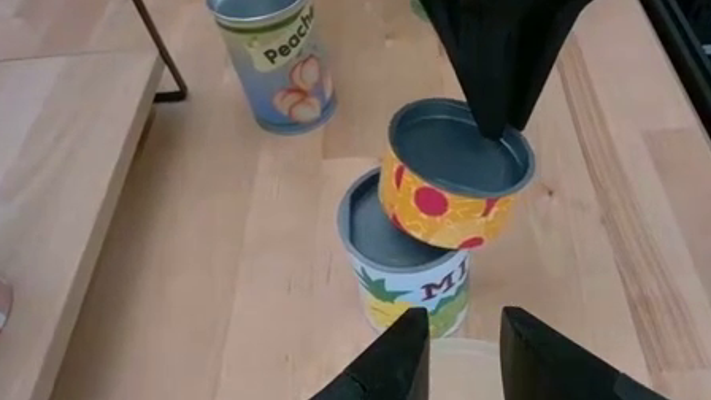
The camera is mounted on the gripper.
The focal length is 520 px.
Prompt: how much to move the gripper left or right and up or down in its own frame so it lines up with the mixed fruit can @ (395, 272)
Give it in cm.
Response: Left: 1.9 centimeters, down: 3.5 centimeters

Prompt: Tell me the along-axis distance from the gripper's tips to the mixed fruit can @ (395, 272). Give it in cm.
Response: Roughly 10.8 centimeters

